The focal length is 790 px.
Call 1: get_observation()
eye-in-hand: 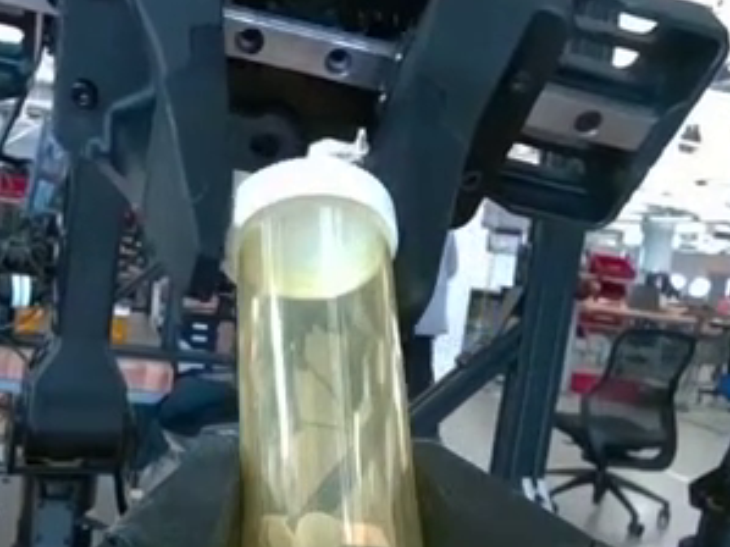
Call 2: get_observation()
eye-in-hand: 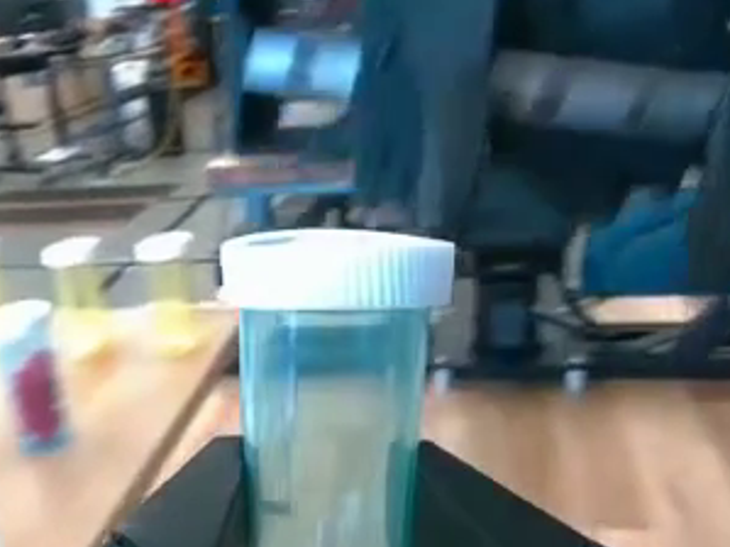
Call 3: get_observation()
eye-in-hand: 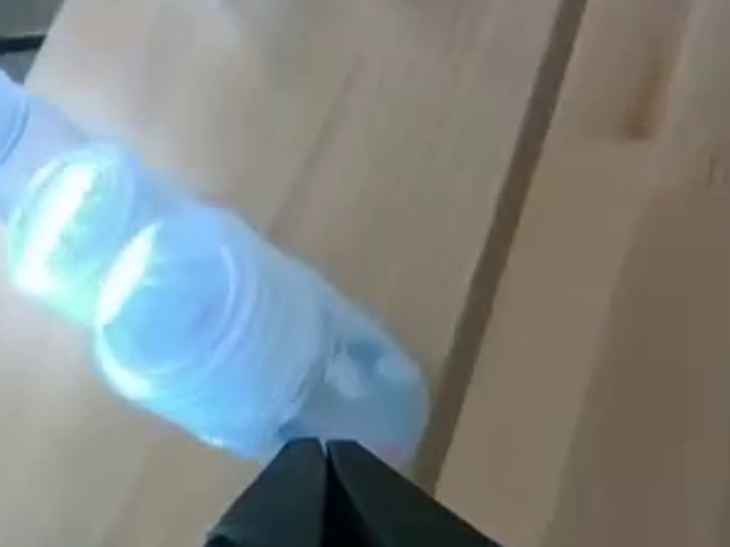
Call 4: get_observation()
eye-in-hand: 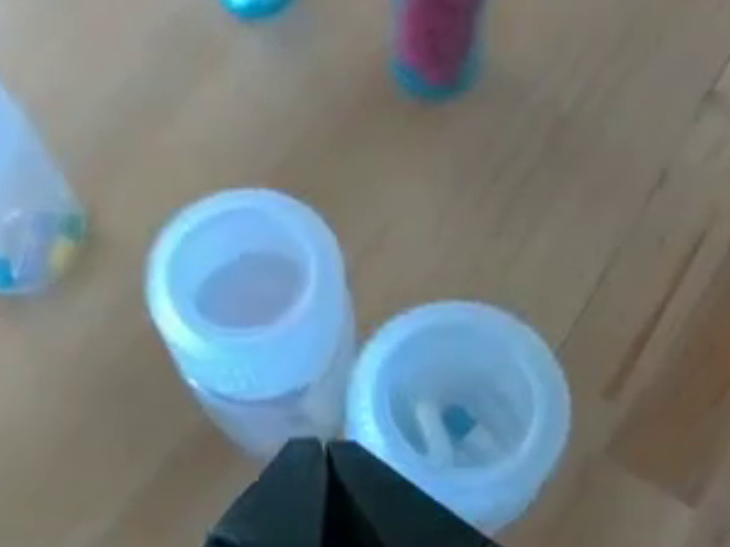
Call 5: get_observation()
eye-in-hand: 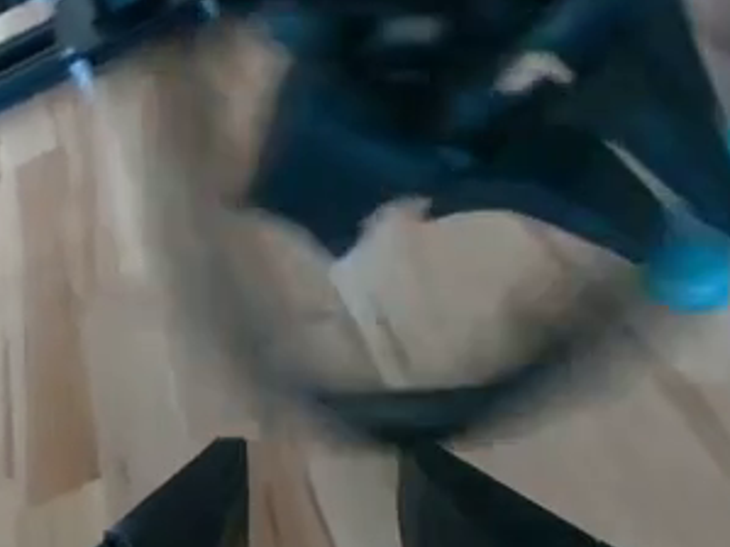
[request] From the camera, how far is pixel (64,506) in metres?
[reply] 0.329 meters
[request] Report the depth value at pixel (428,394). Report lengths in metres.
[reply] 0.325 meters
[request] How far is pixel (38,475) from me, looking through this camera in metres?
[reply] 0.344 meters
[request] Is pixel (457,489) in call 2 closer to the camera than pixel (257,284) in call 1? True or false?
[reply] true
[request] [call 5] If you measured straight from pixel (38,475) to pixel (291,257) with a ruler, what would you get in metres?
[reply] 0.162 meters
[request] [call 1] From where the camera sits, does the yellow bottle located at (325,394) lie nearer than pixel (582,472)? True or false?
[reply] true
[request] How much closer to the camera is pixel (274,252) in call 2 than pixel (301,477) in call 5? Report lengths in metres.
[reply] 0.225 meters
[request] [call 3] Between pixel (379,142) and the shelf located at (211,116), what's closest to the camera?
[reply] pixel (379,142)
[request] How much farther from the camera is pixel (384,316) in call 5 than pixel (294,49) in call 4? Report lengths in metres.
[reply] 0.142 meters
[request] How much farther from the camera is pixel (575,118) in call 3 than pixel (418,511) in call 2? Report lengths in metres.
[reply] 0.251 meters
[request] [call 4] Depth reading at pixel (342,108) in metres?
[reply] 0.208 meters
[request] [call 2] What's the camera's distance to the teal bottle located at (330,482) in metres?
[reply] 0.091 meters
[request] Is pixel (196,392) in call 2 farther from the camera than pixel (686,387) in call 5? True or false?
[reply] true
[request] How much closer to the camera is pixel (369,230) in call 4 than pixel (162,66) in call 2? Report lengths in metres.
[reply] 5.331 meters
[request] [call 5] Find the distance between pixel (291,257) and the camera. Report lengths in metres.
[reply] 0.401 meters
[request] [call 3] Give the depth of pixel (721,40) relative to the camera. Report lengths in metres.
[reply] 0.329 meters
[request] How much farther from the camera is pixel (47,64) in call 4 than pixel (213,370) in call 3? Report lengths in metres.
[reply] 0.110 meters
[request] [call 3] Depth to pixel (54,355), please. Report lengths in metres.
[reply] 0.210 meters
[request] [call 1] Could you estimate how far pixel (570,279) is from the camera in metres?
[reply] 0.636 meters
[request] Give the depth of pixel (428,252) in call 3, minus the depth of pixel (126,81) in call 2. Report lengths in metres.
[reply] -5.333 meters
